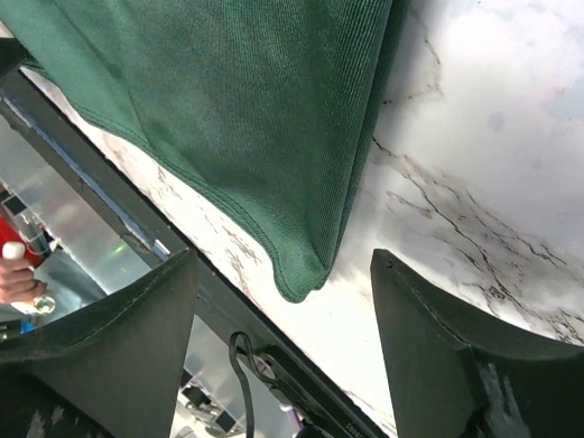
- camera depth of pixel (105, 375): 8.1 cm
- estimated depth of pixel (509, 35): 8.5 cm
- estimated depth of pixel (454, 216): 12.8 cm
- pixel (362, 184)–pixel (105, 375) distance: 9.5 cm
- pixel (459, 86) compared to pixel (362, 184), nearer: pixel (459, 86)
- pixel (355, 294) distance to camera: 19.9 cm
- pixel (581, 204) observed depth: 9.9 cm
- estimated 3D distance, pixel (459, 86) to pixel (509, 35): 1.6 cm
